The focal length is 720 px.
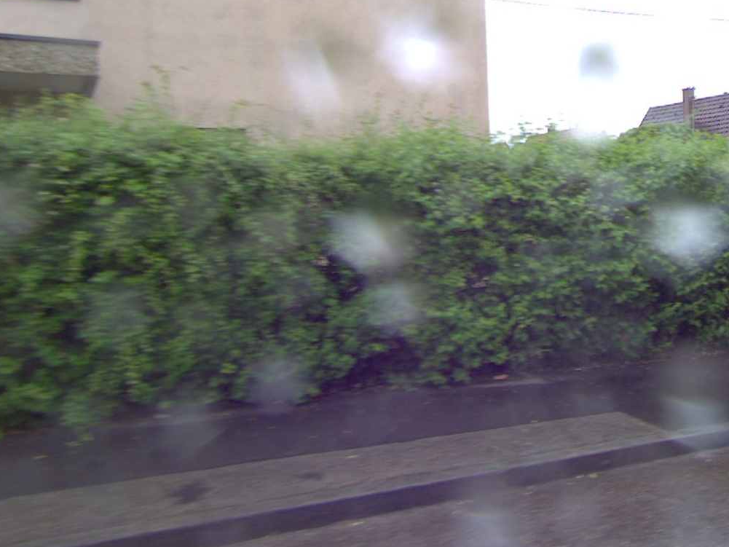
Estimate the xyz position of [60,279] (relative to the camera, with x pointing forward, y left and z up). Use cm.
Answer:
(508, 196, -3)

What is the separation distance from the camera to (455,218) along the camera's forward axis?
6021mm

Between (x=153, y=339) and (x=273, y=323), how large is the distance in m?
0.88

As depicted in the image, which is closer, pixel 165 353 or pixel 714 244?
pixel 165 353

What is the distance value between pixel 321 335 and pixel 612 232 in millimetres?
2947

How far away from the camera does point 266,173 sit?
5499mm

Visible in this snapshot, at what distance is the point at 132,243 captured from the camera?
5189mm

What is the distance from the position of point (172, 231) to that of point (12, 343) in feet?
3.80

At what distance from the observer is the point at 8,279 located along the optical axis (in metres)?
4.91

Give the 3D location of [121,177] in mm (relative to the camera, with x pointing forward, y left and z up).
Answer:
(5135, 1606, 631)

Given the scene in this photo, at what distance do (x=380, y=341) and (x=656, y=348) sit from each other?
337 cm

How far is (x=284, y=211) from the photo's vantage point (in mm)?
5448

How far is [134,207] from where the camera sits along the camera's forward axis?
204 inches

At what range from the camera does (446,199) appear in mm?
6023

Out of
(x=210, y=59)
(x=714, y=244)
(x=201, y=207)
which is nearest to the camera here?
(x=201, y=207)

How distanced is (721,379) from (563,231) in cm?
317

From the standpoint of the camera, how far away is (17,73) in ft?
26.2

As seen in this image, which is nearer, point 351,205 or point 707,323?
point 351,205

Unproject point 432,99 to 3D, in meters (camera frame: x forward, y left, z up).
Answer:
(10.81, -1.05, 2.55)

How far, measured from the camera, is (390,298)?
606 cm

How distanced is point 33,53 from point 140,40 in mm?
1901

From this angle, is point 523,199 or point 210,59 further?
point 210,59

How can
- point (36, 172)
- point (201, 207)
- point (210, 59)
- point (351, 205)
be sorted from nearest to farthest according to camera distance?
point (36, 172)
point (201, 207)
point (351, 205)
point (210, 59)
